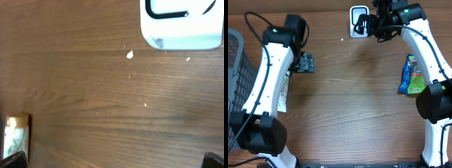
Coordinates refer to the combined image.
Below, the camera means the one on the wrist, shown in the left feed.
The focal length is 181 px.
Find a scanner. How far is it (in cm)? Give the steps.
Pixel: (184, 21)
Opposite edges: (141, 23), (223, 23)
Span in the image = 223 - 141 = 82 px
Physical span: about 8.7 cm
Distance from the camera = focal length * physical span / span in the image = 181 * 8.7 / 82 = 19.2 cm
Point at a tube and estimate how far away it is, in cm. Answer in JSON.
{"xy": [16, 137], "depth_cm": 38.8}
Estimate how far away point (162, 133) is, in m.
0.269
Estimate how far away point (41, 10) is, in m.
0.407
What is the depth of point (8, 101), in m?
0.482
